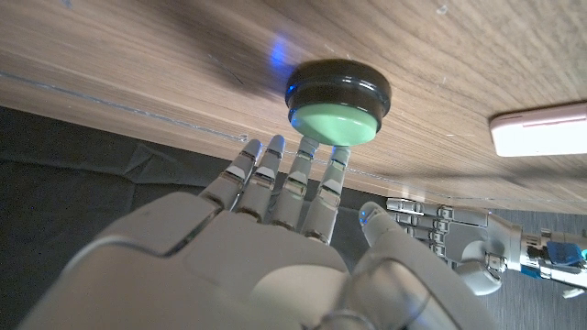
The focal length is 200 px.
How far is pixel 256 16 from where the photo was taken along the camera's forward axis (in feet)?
0.283

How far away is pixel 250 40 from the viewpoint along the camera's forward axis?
3.89 inches

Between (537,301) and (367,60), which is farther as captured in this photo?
(537,301)

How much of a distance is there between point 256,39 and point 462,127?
0.153 m

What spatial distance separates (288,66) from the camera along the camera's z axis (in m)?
0.112

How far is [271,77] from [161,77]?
0.083m

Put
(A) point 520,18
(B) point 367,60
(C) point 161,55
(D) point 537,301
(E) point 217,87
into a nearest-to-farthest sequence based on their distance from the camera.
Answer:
(A) point 520,18
(B) point 367,60
(C) point 161,55
(E) point 217,87
(D) point 537,301

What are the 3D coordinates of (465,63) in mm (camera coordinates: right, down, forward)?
(77, -46, 93)

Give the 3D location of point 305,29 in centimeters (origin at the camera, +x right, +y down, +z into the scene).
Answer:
(0.4, -5.7, 8.9)

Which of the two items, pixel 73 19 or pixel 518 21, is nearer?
pixel 518 21

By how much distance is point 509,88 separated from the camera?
104 millimetres

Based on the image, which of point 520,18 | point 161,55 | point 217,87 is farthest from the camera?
point 217,87

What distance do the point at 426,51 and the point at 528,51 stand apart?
38 mm

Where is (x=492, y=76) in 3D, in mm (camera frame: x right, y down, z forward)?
(94, -42, 98)

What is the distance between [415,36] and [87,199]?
66.7cm

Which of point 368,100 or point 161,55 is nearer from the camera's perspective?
point 368,100

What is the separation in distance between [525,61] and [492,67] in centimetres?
1.0

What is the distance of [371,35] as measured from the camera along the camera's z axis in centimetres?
8.6

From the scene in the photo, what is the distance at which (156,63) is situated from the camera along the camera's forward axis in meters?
0.130

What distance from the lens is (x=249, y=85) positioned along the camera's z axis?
0.450ft

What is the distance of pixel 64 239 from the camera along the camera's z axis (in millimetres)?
452

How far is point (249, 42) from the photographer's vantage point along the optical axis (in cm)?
10.0

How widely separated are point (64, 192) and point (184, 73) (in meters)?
0.564
